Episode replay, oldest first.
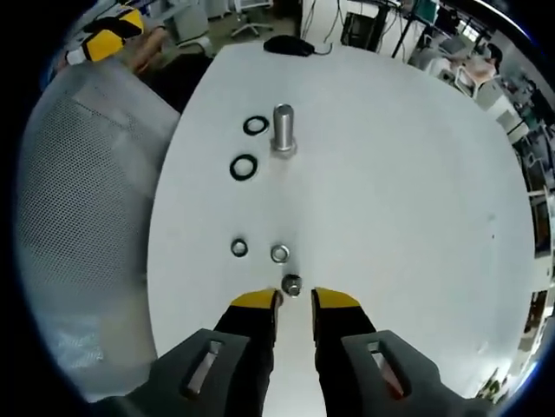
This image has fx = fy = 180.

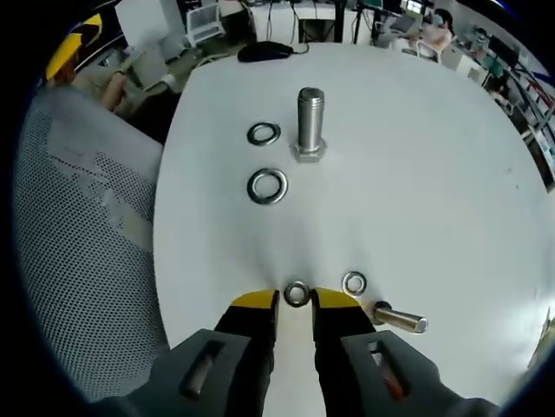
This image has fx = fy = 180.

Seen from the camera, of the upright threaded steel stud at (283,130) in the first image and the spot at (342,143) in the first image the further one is the spot at (342,143) in the first image.
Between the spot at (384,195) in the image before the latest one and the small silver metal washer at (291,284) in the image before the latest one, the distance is 15 centimeters.
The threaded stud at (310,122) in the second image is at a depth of 13 centimeters.
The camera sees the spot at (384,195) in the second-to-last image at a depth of 20 centimeters.
